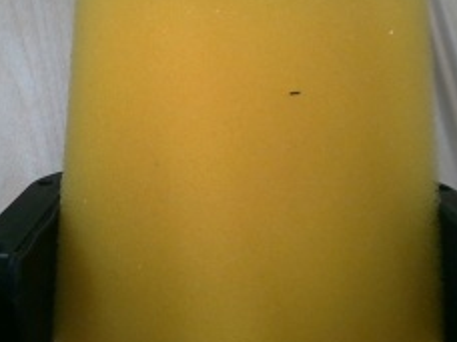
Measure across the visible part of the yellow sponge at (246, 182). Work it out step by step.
Actual size ≈ 6.7 cm
Endpoints: (63, 182), (435, 182)
Size in the image = 435 - 63 = 372 px
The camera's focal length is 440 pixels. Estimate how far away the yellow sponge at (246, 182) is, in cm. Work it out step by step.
Depth = focal length × actual size / size in the image = 440 × 6.7 / 372 = 7.9 cm
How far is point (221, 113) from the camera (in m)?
0.077
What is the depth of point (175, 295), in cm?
7.4
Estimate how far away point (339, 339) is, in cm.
7.4
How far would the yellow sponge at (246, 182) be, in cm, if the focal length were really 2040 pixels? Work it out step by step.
Depth = focal length × actual size / size in the image = 2040 × 6.7 / 372 = 36.7 cm
